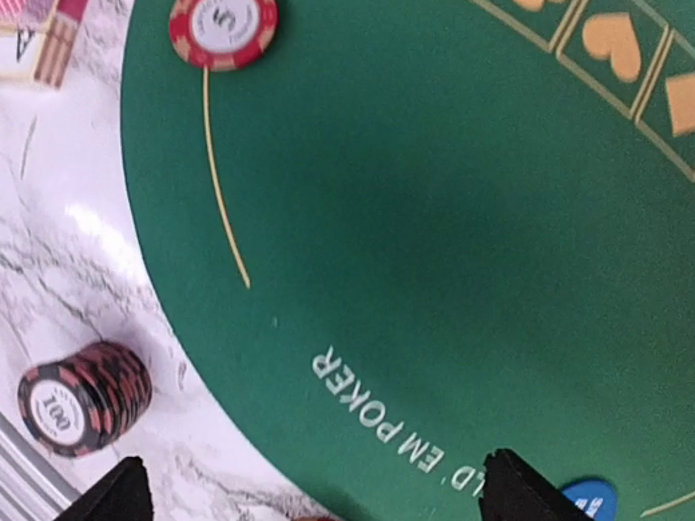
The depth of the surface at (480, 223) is 17.0 cm.
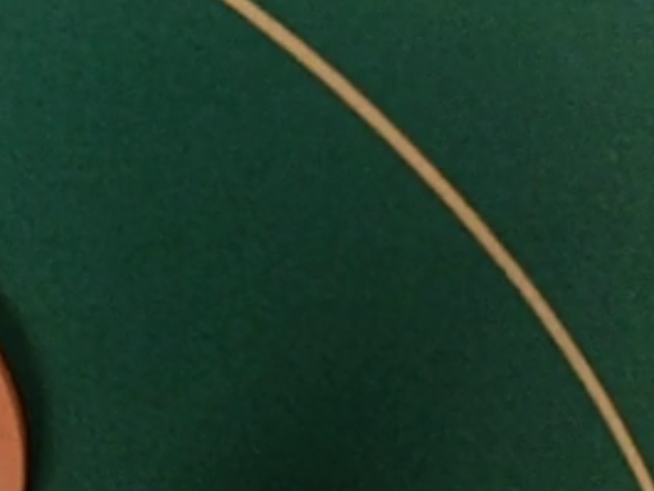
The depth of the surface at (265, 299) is 9.2 cm.
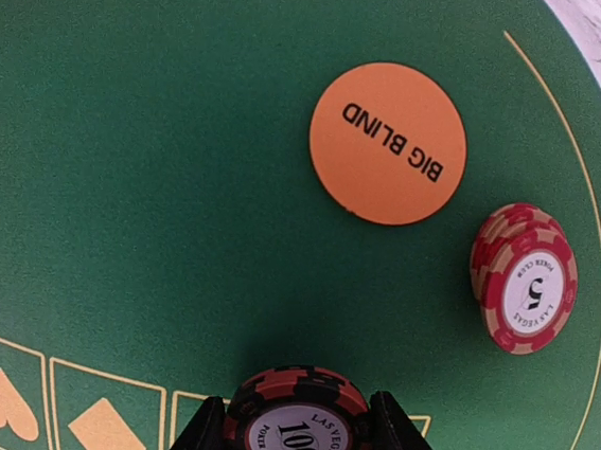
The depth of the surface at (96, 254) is 9.8 cm.
